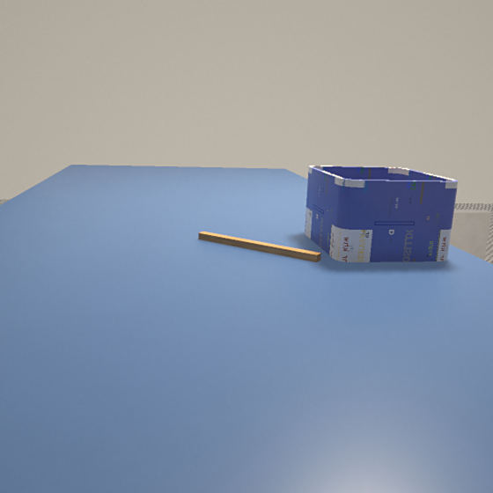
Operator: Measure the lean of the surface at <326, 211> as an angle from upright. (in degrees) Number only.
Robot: 0
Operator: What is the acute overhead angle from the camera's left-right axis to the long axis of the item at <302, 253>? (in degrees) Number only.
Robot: 33
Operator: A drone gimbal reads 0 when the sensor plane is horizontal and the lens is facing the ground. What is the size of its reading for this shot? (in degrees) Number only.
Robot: 76
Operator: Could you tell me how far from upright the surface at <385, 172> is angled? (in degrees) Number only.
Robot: 0
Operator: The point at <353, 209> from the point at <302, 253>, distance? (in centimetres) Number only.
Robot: 6.5
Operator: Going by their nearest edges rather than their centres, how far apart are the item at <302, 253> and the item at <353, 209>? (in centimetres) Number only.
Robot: 1.6
